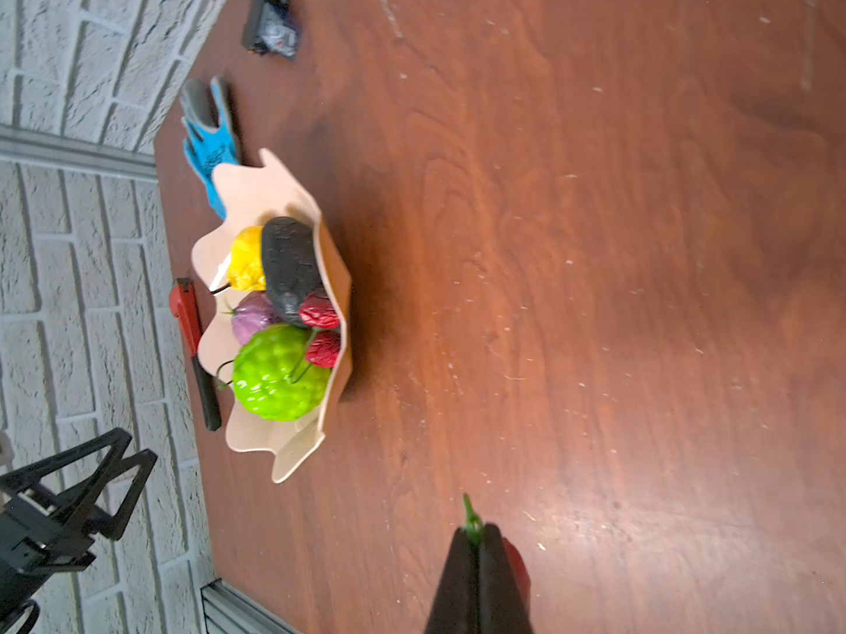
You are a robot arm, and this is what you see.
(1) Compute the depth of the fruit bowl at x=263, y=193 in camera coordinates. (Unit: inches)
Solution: 13.8 inches
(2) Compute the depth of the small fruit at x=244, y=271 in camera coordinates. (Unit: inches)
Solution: 13.4 inches
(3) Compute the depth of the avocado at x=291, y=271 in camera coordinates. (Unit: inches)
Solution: 12.0 inches
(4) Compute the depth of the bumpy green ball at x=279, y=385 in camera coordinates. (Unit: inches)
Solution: 12.1 inches
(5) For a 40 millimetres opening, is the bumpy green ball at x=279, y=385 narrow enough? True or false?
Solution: false
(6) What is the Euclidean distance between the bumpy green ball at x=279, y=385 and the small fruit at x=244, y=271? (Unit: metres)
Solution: 0.105 metres
